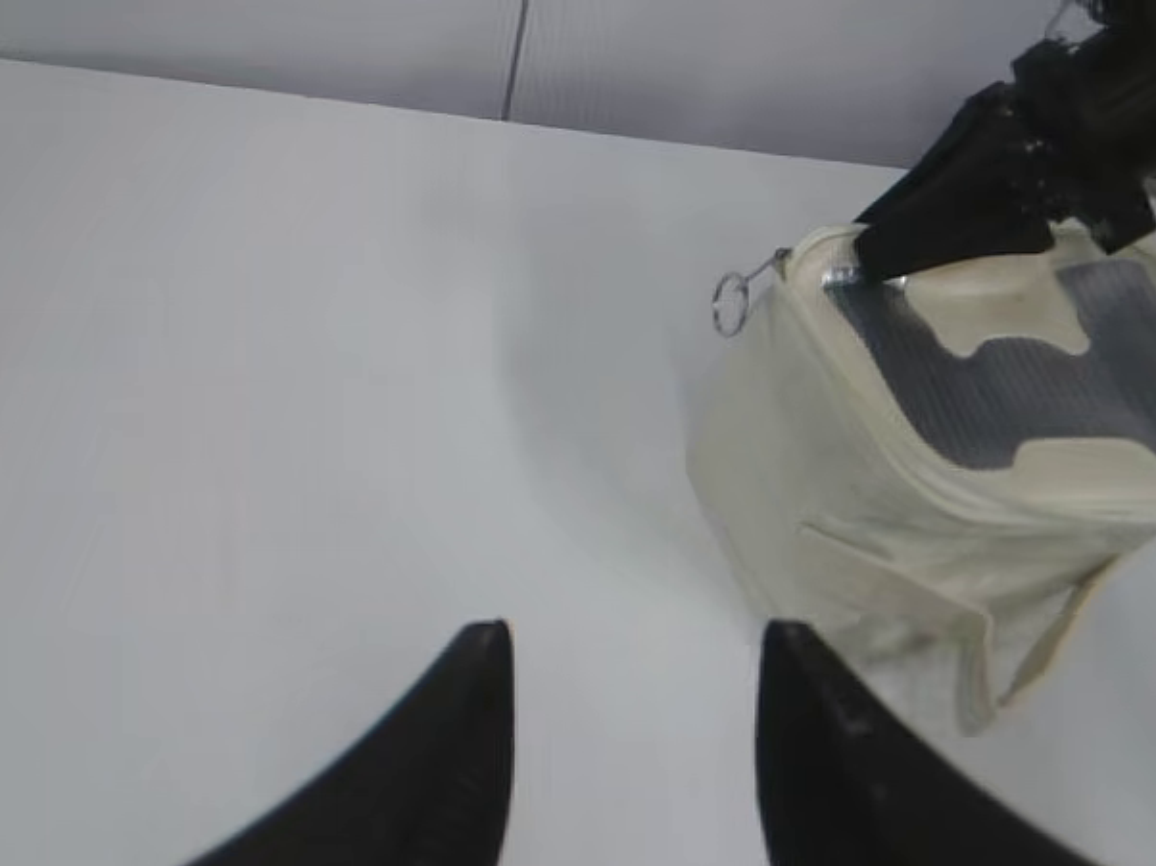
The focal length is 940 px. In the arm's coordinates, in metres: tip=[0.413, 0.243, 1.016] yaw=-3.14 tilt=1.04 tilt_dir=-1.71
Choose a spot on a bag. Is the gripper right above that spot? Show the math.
Bag: pixel (932, 452)
Going straight down, the gripper lands: below the image
Gap right in the image ≈ 0.133 m
Gap up in the image ≈ 0.144 m
Image right, in the arm's axes = (cos(yaw), sin(yaw)) = (cos(-3.14), sin(-3.14)) = (-1.000, -0.002)
Image up, in the arm's axes = (-sin(yaw), cos(yaw)) = (0.002, -1.000)
Move = gap right * image right + gap up * image up = 0.133 * (-1.000, -0.002) + 0.144 * (0.002, -1.000) = (-0.133, -0.144) m
New position = tip + move = (0.413, 0.243) + (-0.133, -0.144) = (0.280, 0.099) m
Distance to move = sqrt((-0.133)^2 + (-0.144)^2) = 0.196 m
Lined up (within 0.02 m)? 0.196 >= 0.02, so no
